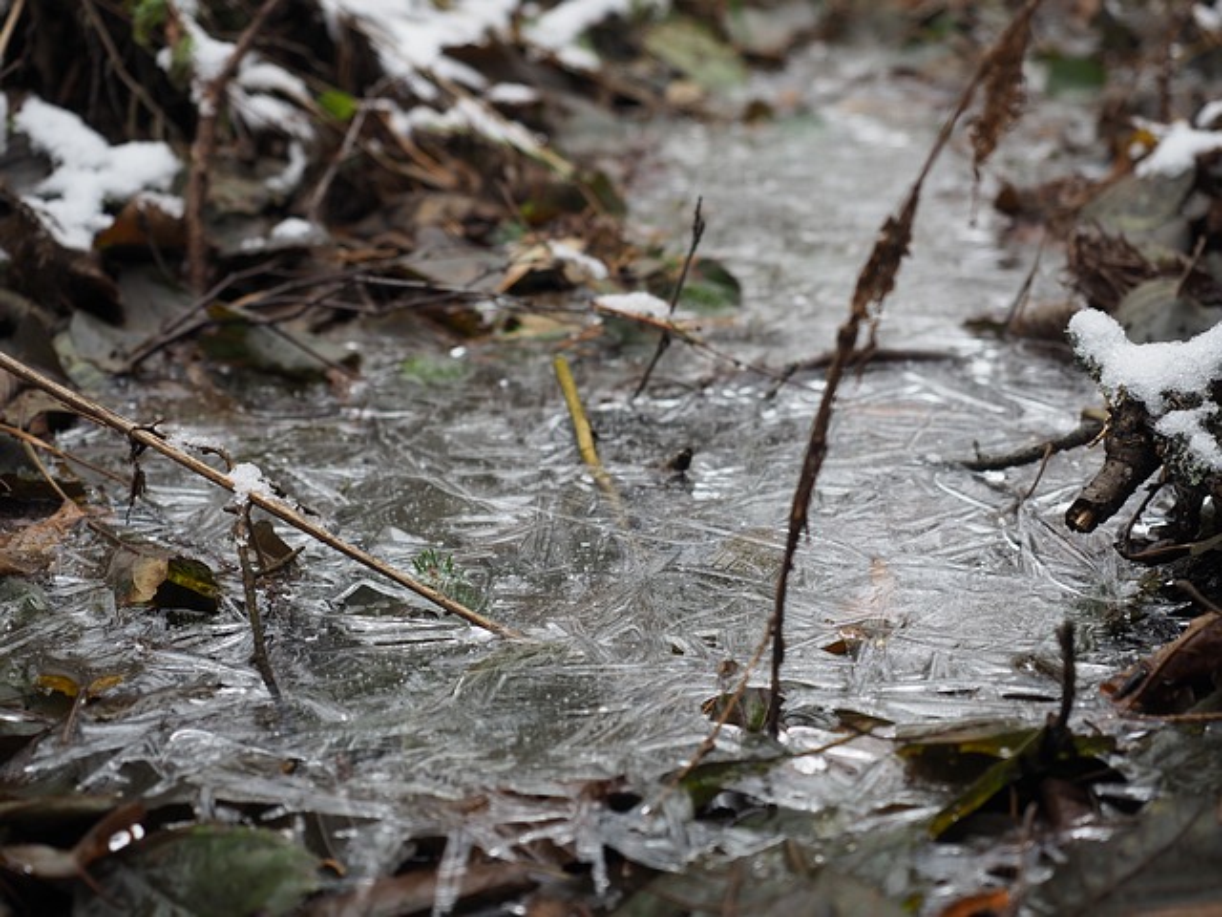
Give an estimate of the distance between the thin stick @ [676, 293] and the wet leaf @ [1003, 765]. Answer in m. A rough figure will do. 0.40 m
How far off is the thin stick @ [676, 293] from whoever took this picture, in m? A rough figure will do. 1.03 m
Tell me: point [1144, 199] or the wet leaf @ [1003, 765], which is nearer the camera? the wet leaf @ [1003, 765]
